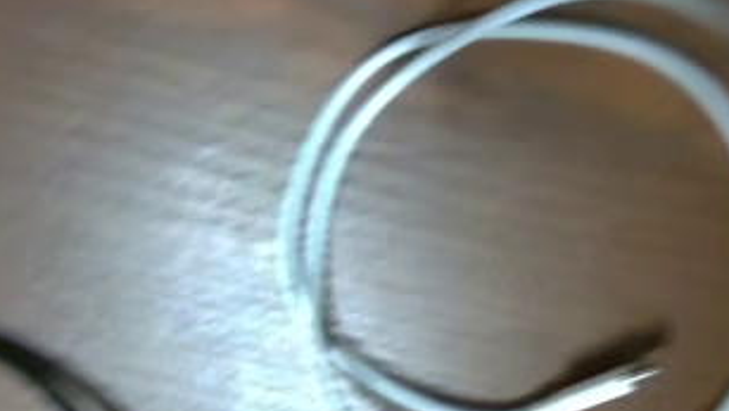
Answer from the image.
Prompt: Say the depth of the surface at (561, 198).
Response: Its depth is about 15.9 cm.

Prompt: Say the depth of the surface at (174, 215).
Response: That's 17.5 cm.

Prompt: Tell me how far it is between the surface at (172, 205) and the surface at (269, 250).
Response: They're about 2.3 cm apart.

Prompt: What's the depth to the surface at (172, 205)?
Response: It's 17.4 cm away.

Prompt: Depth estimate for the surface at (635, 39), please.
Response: Depth: 14.6 cm.

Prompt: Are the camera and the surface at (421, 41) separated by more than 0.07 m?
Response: Yep

